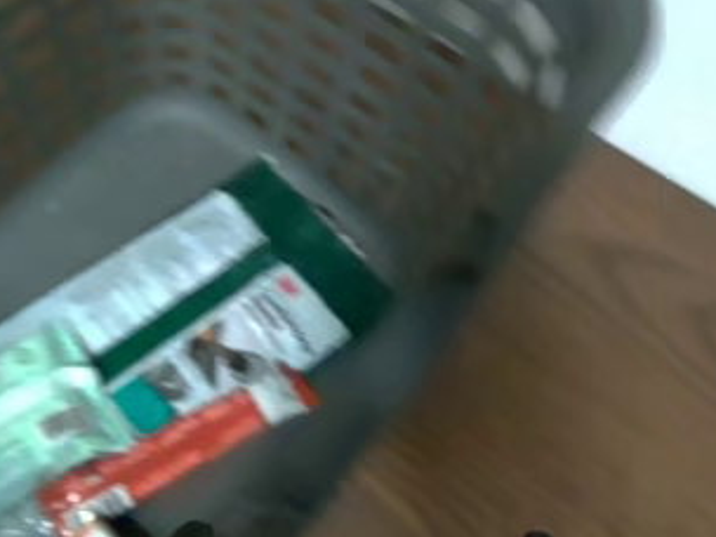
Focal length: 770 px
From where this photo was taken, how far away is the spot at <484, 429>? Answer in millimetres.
502
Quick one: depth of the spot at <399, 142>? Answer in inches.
17.6
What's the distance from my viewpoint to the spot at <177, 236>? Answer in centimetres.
48.5
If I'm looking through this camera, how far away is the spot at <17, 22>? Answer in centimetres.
40.3
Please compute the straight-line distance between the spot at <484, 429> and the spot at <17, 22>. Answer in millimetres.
363
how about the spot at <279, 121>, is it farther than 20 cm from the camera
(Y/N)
Y
